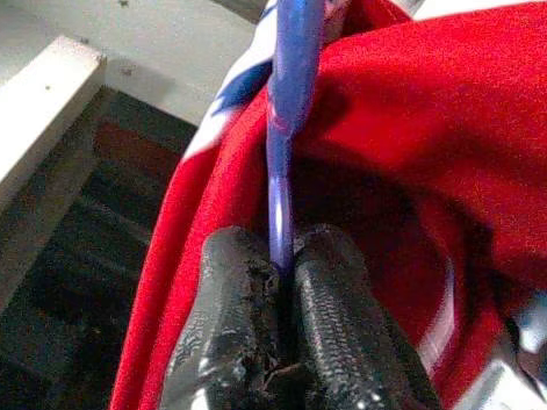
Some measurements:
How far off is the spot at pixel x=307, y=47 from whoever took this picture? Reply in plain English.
From the viewpoint of this photo, the spot at pixel x=307, y=47 is 0.076 m away.
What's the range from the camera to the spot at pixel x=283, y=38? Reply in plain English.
The depth of the spot at pixel x=283, y=38 is 0.073 m.
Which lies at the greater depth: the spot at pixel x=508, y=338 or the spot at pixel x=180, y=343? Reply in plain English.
Of the spot at pixel x=508, y=338 and the spot at pixel x=180, y=343, the more distant from the viewpoint is the spot at pixel x=508, y=338.
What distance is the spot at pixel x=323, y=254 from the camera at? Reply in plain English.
The camera sees the spot at pixel x=323, y=254 at a depth of 0.081 m.
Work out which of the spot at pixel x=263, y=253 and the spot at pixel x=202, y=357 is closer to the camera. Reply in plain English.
Weighing the spot at pixel x=263, y=253 against the spot at pixel x=202, y=357 for camera distance, the nearer is the spot at pixel x=202, y=357.
